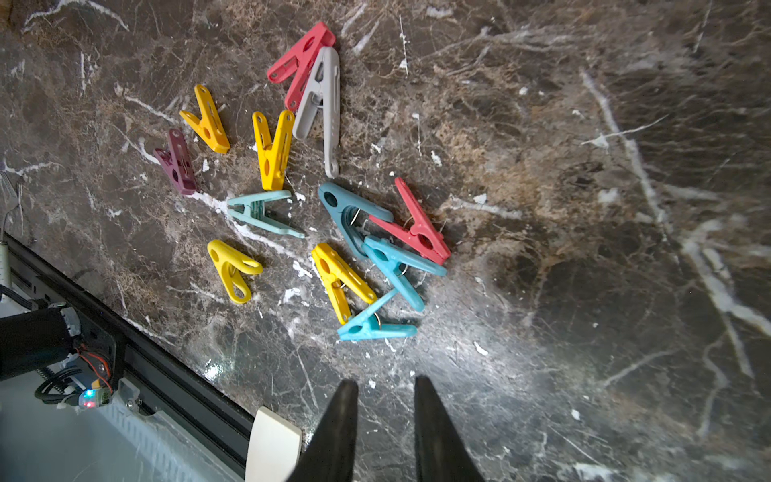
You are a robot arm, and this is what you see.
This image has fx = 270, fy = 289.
[INFO] lateral and vertical TCP move to the dozen loose clothespins at (x=263, y=212): left: 10 centimetres, up: 1 centimetre
[INFO] fingers to the dozen loose clothespins at (x=263, y=212) forward along the tool axis: 14 centimetres
